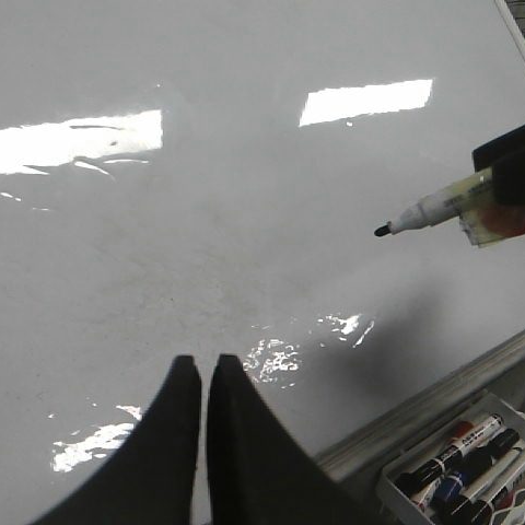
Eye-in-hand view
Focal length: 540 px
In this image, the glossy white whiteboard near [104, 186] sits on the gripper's left.
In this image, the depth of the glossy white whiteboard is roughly 0.296 m.
